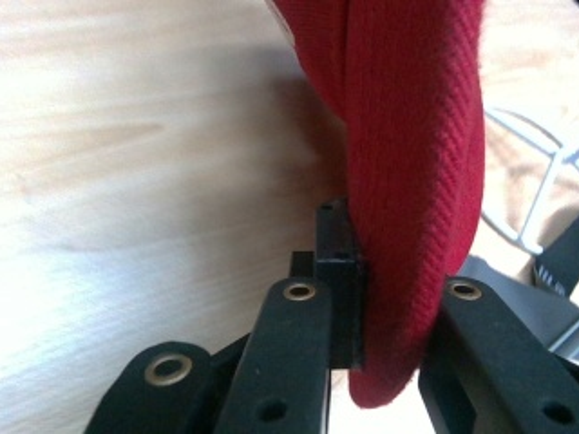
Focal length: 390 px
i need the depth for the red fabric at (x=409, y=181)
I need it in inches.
2.7

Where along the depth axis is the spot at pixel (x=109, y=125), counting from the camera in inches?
7.6

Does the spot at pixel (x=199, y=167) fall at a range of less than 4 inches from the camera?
no

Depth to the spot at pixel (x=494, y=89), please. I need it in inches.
12.3

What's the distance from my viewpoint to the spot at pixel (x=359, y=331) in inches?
3.4

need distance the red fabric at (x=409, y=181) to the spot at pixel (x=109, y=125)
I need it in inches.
6.6

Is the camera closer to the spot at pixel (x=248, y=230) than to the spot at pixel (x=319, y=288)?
no

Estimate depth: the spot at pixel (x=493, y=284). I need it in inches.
8.0

